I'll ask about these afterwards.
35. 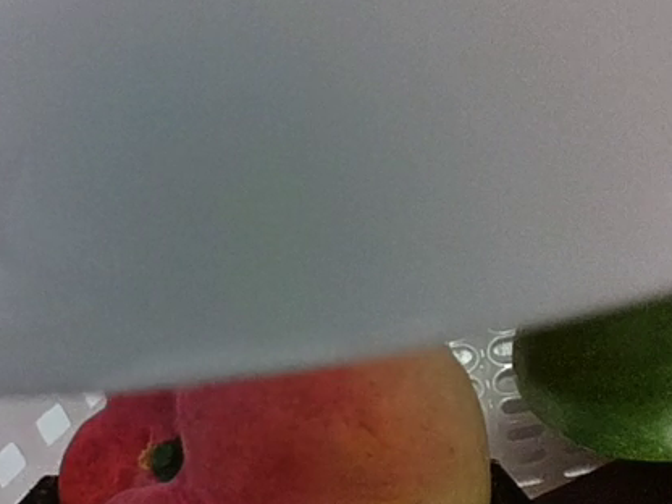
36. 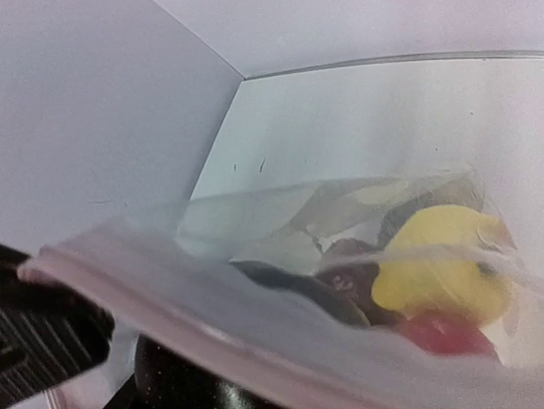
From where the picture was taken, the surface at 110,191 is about 536 millimetres away.
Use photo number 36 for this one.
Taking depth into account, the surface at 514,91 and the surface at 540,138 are 71 millimetres apart.
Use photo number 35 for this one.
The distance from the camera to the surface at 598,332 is 88 millimetres.
